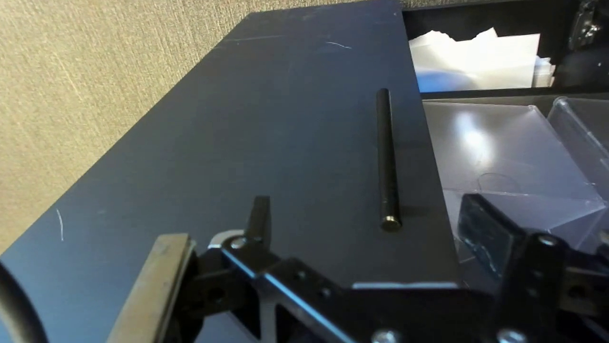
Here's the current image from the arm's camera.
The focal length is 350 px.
Q1. Please determine how far apart the point at (338,157) and the point at (377,64) are.
A) 1579mm
B) 803mm
C) 408mm
D) 207mm
A1. D

Q2. distance from camera to the point at (568,146)?
A) 981mm
B) 340mm
C) 484mm
D) 689mm
A2. B

Q3. Which is further into the scene, the point at (572,181) or the point at (414,102)?
A) the point at (572,181)
B) the point at (414,102)
A3. B

